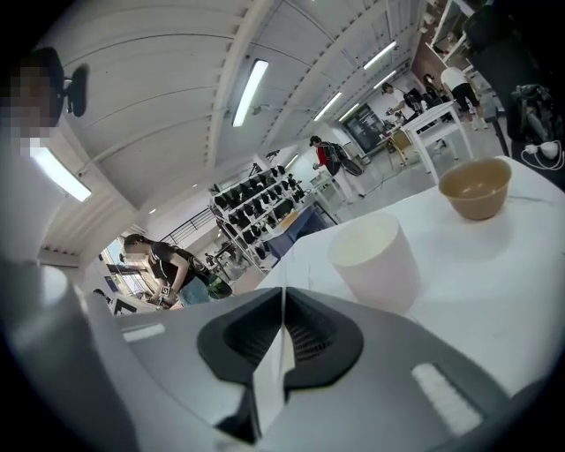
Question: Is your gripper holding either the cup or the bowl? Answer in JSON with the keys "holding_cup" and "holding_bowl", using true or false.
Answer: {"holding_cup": false, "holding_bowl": false}

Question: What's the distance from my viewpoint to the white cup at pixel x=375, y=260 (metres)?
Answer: Roughly 0.10m from the viewpoint.

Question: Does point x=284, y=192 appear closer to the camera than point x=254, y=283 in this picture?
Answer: No

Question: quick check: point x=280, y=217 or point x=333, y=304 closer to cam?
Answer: Going with point x=333, y=304.

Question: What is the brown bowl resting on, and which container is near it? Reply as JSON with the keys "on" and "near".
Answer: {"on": "white table", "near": "white cup"}

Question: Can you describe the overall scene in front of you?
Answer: I'm looking through a wide, tilted view of a large indoor workspace with long ceiling lights. Close to me is a white tabletop with a pale cup and a brown bowl on it. Further back there are several people, some tables and a rack filled with dark items.

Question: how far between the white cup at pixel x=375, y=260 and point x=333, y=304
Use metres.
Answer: The distance is about 0.05m.

